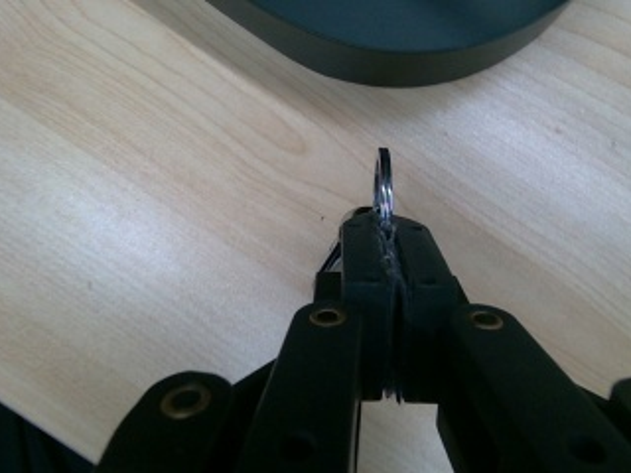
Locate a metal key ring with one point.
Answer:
(383,182)

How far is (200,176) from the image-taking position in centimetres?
15.6

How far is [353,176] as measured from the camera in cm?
15.1

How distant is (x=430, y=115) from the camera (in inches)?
5.86

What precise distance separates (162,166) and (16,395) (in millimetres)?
97

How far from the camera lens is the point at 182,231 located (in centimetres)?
15.6

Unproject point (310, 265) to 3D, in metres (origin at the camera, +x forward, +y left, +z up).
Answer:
(0.152, 0.001, -0.010)

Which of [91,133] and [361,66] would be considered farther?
[91,133]

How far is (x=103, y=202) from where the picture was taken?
0.520 ft

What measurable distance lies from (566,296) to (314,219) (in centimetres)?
9.3

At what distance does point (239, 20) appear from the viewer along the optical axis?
14.8 centimetres

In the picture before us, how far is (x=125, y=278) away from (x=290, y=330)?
0.348 ft

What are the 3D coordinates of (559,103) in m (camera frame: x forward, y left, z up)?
(0.145, -0.086, 0.047)

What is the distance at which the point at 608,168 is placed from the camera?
0.470 feet

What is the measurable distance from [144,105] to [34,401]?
113 millimetres

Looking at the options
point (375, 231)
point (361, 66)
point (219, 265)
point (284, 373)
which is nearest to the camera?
point (284, 373)

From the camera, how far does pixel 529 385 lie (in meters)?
0.057

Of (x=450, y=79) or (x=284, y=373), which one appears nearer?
(x=284, y=373)
